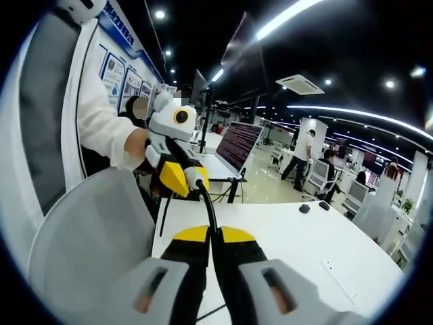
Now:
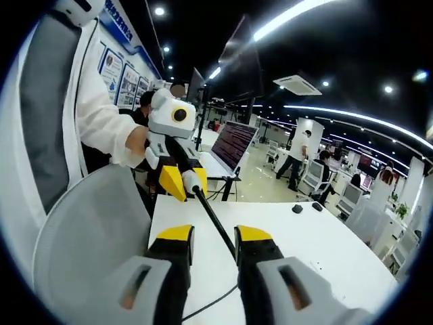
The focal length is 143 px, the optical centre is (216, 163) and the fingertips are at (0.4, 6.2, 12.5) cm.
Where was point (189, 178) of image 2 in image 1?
[192, 173]
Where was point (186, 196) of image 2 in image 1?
[189, 191]
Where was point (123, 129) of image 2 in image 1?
[121, 132]
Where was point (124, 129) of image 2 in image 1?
[122, 132]
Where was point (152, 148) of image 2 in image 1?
[153, 146]
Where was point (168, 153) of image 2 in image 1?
[170, 152]
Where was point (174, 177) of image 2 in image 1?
[177, 172]
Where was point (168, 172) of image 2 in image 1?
[170, 167]
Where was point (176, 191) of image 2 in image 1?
[179, 185]
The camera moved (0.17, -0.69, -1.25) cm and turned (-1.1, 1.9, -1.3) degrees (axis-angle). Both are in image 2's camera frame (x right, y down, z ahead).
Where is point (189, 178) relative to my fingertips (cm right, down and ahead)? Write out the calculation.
Same point in image 1: (192, 173)
Lens distortion: small
With the camera's turn undone = (192, 173) rotated by (1.1, -1.9, 1.3) degrees = (187, 170)
Shift in y = 170 - 178 = -8 px, too small to triangulate
Depth by eye ≈ 16.9 cm
Right of the camera = (x - centre x) * depth / focal length = (189 - 216) * 16.9 / 143 = -3.2 cm
Down from the camera = (y - centre y) * depth / focal length = (178 - 163) * 16.9 / 143 = 1.8 cm
From the fingertips = (right, down, depth) - fingertips = (-3.2, 1.8, 16.9) - (0.4, 6.2, 12.5) = (-3.6, -4.4, 4.4) cm
Would the fingertips close on that exact spot? no
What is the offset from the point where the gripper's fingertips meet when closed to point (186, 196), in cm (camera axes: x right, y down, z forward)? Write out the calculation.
Same point in image 1: (189, 191)
Lens distortion: small
With the camera's turn undone = (189, 191) rotated by (1.1, -1.9, 1.3) degrees = (184, 188)
Shift in y = 188 - 196 = -8 px, too small to triangulate
Depth by eye ≈ 16.4 cm
Right of the camera ≈ -3.6 cm
Down from the camera ≈ 3.9 cm
From the fingertips = (right, down, depth) - fingertips = (-3.6, 3.9, 16.4) - (0.4, 6.2, 12.5) = (-4.0, -2.3, 3.9) cm
Would the fingertips close on that exact spot? no
